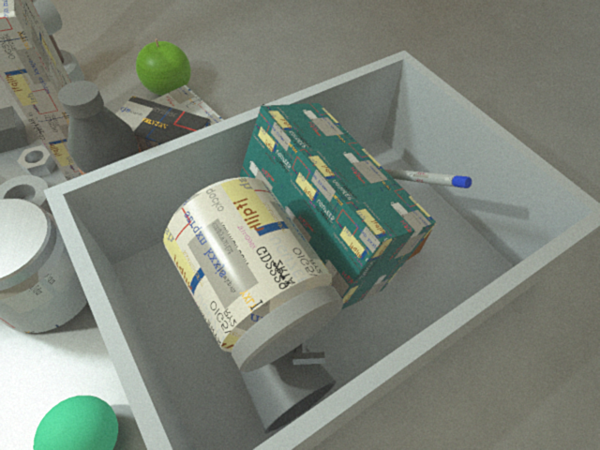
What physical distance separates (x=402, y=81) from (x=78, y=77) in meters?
0.430

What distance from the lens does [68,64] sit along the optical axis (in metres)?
0.555

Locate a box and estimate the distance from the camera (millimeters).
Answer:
(336,197), 308 millimeters

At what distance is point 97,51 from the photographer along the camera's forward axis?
63.0cm

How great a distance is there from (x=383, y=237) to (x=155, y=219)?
0.237m

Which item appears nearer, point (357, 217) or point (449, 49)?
point (357, 217)

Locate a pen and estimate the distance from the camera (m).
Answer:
[431, 178], 0.368 m

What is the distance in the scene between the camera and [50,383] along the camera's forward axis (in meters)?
0.363

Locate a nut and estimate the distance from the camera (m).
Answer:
(33, 158), 0.497 m

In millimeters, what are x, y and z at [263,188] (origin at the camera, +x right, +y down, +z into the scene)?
(-26, -26, 299)

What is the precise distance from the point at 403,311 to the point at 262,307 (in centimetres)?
20.9

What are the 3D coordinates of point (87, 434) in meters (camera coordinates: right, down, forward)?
(-0.151, 0.149, 0.297)

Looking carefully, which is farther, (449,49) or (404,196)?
(449,49)

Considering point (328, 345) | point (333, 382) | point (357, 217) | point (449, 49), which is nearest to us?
point (357, 217)

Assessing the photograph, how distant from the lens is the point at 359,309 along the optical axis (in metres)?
0.410

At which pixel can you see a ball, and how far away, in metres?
(78,426), 0.297 metres

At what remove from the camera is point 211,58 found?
0.631 m

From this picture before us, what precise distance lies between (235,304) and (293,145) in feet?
0.465

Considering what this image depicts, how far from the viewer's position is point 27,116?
0.406 meters

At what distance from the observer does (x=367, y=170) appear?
34.2cm

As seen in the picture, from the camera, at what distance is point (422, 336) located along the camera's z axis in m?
0.277
